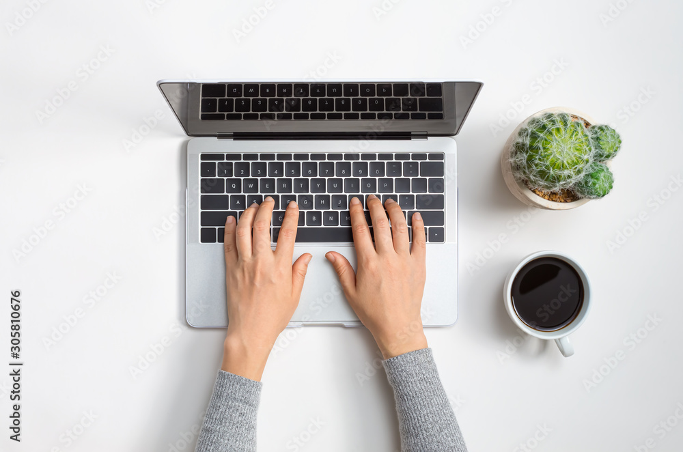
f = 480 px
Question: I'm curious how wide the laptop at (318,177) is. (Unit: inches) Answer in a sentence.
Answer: The span of the laptop at (318,177) from edge to edge is 11.9 inches.

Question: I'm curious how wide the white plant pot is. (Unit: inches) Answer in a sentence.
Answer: The span of the white plant pot from edge to edge is 4.0 inches.

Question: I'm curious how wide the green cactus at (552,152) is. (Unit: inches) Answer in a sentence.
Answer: The span of the green cactus at (552,152) from edge to edge is 3.2 inches.

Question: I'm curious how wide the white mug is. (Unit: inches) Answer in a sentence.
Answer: The span of the white mug from edge to edge is 3.6 inches.

